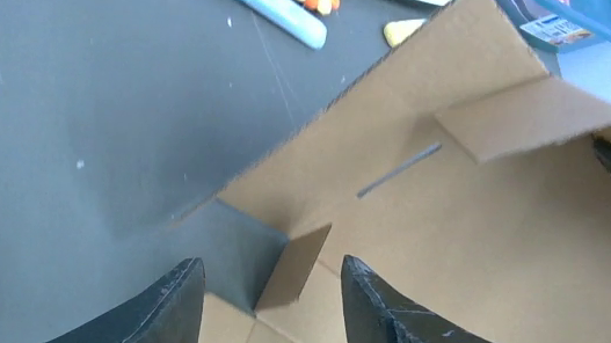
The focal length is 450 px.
Distance, please: fingertips to the cardboard @ (513, 245).
A) 7.7 inches
B) 4.2 inches
Answer:
A)
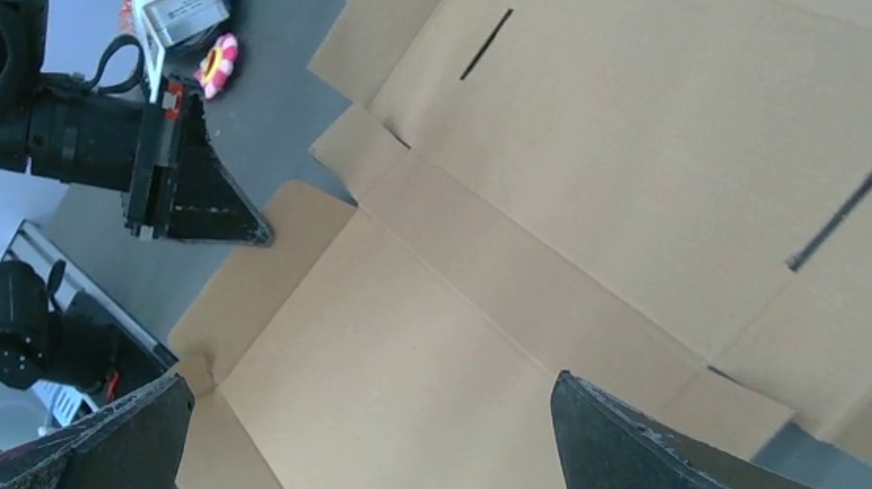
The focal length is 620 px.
Distance, please: fingertips to the cardboard @ (594, 142).
A) 11.6 inches
B) 23.1 inches
C) 5.8 inches
D) 2.9 inches
Answer:
A)
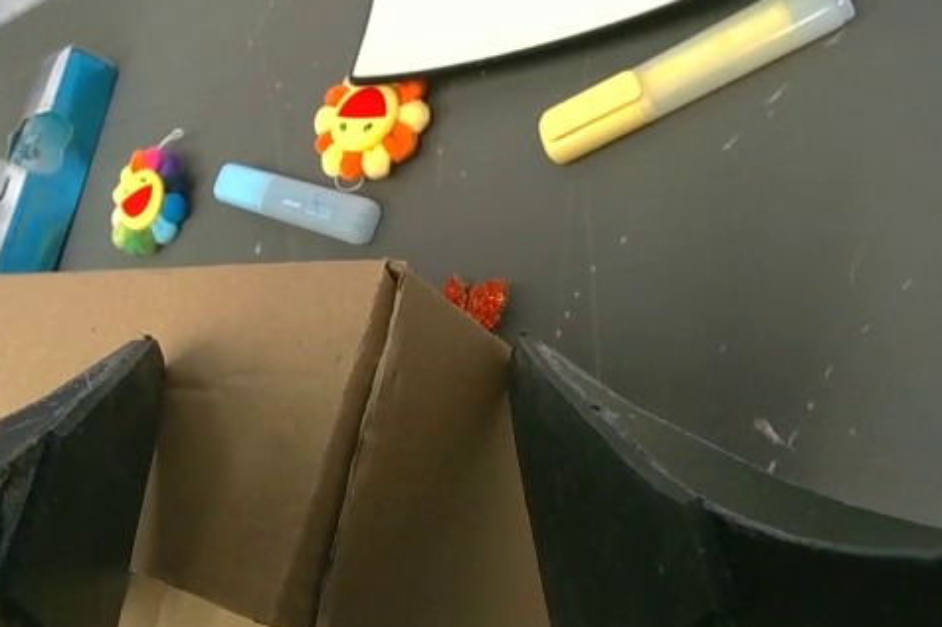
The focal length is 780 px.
Distance, please: fingertips to the flower toy @ (369, 127).
A) 19.6 inches
B) 39.4 inches
C) 4.9 inches
D) 9.7 inches
Answer:
D)
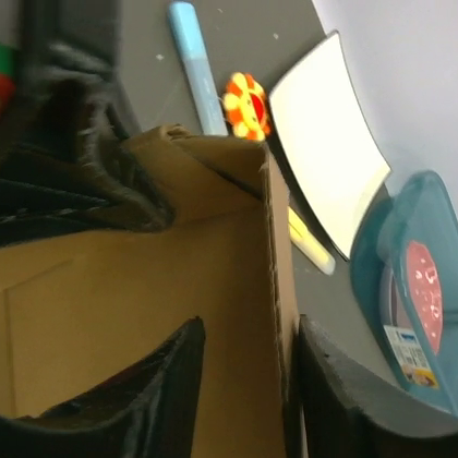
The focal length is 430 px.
Distance, please: fingertips to the box @ (24, 326).
A) 2.7 inches
B) 1.5 inches
C) 5.0 inches
Answer:
C)
